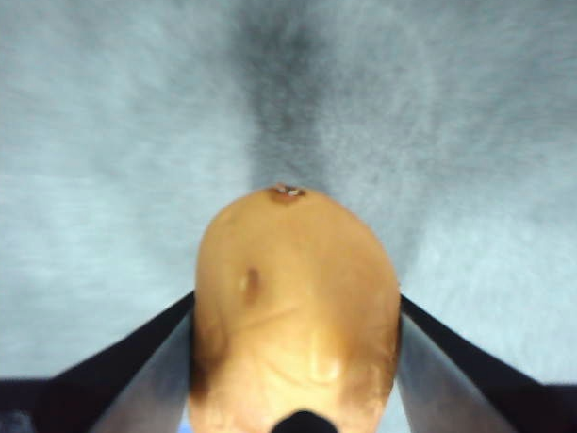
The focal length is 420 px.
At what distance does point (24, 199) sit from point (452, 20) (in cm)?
16.4

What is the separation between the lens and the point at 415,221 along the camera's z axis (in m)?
0.158

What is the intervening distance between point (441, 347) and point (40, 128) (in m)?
0.148

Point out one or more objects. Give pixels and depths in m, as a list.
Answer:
- potato [296, 314]: 0.086 m

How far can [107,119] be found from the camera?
14.9 centimetres

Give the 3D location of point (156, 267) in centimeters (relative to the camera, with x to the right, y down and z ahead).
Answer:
(-5.5, 2.1, 17.9)

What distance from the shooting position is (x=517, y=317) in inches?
6.89

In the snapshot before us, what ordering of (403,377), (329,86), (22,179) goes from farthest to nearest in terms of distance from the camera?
(22,179) > (329,86) > (403,377)

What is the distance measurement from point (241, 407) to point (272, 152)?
0.286 feet

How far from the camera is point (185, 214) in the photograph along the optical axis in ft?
0.542

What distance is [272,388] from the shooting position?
0.085m

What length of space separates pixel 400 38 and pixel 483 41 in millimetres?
25

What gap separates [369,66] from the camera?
5.22 inches

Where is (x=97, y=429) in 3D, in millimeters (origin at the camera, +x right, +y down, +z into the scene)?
(-31, 35, 70)

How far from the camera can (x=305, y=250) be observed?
0.301 ft

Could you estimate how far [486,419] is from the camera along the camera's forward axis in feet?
0.248

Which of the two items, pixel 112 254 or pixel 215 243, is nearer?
pixel 215 243

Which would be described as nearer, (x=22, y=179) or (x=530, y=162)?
(x=530, y=162)
